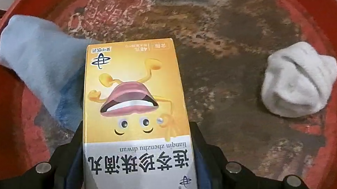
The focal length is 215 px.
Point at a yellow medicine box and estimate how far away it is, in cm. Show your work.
Position in the image: (136, 114)
Endpoints: (84, 124), (187, 115)
Size in the image = sqrt((187 - 84)^2 + (124 - 115)^2) = 103 px
Real size: about 5.0 cm
Depth = focal length * real size / size in the image = 215 * 5.0 / 103 = 10.4 cm
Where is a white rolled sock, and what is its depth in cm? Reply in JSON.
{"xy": [297, 79], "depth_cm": 10.9}
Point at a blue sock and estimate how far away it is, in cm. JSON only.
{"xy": [38, 58], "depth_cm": 12.4}
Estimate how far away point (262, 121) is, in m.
0.13
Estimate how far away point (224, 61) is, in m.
0.16
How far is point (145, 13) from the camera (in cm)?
19.0
